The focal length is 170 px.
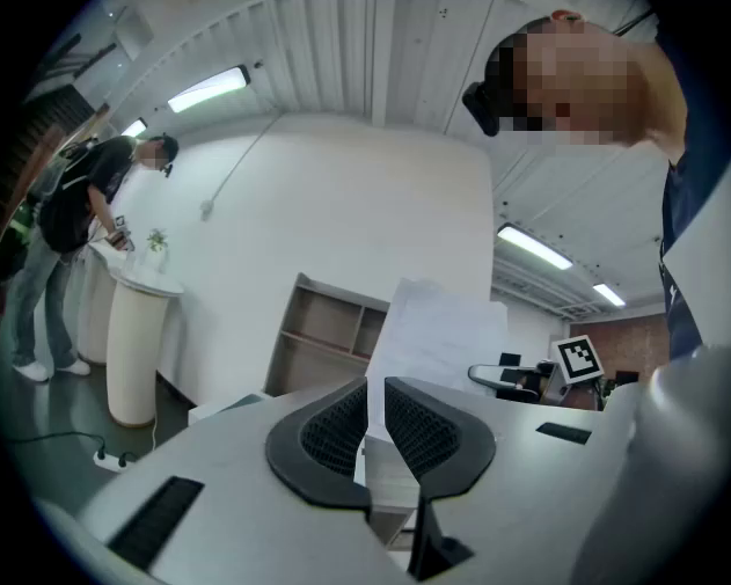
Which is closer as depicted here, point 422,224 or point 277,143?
point 422,224

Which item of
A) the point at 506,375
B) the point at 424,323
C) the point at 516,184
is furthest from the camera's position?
the point at 516,184

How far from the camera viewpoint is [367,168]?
102.9 cm

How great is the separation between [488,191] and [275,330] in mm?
1682

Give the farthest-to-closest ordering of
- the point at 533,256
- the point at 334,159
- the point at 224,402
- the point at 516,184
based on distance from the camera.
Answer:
the point at 533,256 > the point at 516,184 > the point at 334,159 > the point at 224,402

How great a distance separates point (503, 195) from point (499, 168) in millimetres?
377

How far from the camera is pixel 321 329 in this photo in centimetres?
84.1

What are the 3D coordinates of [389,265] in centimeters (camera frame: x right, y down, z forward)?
(12.8, -14.1, 91.0)

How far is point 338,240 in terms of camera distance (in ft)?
3.055

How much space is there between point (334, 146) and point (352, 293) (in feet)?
3.655

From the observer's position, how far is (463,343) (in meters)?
0.281

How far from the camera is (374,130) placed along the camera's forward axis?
1.112m

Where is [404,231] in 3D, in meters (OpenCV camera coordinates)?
(0.222, -0.350, 0.949)

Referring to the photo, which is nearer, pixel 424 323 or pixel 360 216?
pixel 424 323

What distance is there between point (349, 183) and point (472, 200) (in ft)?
2.733

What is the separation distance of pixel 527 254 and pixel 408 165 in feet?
8.270

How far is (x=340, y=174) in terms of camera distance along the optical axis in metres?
1.016

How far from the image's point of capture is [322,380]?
2.601 feet

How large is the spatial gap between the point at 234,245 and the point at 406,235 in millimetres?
1033

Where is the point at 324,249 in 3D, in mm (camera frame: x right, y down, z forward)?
(-219, -232, 921)

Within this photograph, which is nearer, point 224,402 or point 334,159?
point 224,402

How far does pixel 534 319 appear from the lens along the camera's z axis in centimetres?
333.1

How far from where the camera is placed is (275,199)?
0.978 metres
